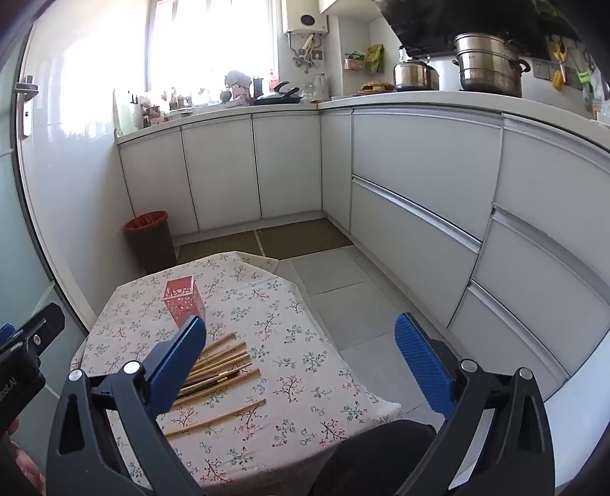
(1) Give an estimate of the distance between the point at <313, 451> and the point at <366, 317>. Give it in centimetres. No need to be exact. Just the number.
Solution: 63
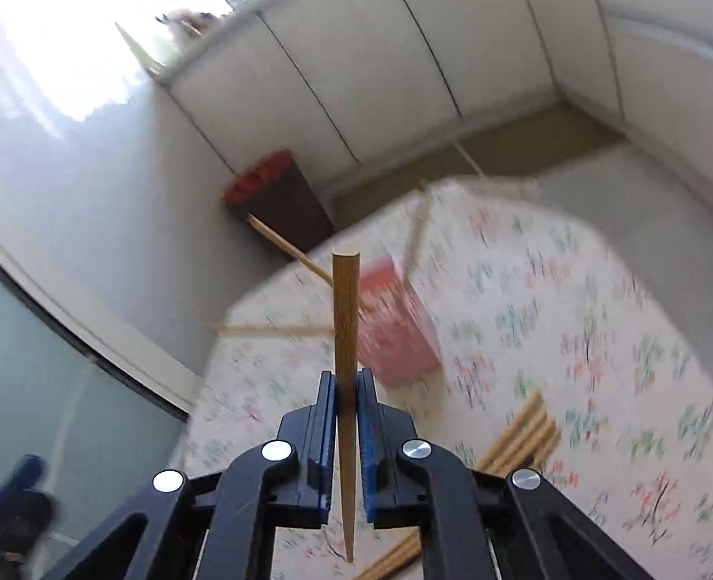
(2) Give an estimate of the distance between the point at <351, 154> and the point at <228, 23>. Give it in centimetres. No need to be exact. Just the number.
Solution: 63
